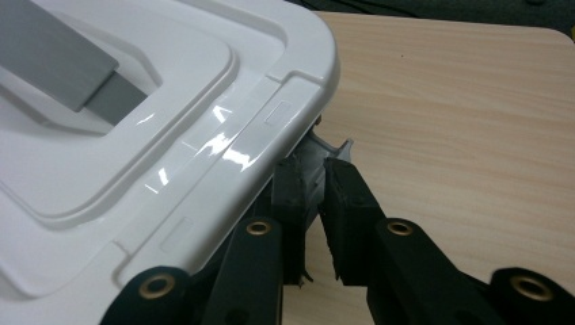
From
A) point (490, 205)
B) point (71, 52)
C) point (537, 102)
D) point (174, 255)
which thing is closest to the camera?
point (174, 255)

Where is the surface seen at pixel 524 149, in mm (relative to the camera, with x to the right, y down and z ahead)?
(187, -11, 229)

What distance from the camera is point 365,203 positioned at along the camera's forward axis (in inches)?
2.95

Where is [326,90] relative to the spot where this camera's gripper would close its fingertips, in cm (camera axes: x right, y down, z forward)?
(0.7, -3.8, 0.6)

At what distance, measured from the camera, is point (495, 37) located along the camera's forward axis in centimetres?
29.6

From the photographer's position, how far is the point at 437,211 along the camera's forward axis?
0.699 ft

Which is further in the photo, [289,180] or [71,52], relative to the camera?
[71,52]

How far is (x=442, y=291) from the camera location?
5.1 cm

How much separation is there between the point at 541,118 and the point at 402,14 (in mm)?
1280

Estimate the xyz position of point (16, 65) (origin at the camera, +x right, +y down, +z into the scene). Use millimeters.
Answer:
(-119, -43, 129)

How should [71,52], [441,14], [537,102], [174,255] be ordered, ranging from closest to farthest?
[174,255]
[71,52]
[537,102]
[441,14]

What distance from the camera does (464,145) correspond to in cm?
23.8

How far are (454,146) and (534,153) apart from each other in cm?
5.7

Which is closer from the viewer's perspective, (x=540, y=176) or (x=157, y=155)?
(x=157, y=155)

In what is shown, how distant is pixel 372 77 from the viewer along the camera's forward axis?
0.29 metres

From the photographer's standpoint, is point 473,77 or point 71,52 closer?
point 71,52

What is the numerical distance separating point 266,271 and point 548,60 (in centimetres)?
35.0

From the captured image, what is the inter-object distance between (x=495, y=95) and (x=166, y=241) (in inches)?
11.57

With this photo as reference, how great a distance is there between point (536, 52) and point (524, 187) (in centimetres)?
15.5

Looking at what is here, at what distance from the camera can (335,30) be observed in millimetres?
331

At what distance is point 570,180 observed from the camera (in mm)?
212

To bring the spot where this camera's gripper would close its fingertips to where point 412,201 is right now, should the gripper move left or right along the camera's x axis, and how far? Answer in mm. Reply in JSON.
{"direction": "right", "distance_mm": 86}

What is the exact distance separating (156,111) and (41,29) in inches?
2.43

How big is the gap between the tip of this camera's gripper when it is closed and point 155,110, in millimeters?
80

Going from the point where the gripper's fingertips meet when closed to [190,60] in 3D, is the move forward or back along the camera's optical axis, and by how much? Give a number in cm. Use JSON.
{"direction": "forward", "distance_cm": 4.5}

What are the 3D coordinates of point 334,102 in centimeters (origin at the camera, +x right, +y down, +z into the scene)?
(4.5, -5.8, 27.7)

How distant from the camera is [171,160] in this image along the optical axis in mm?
119
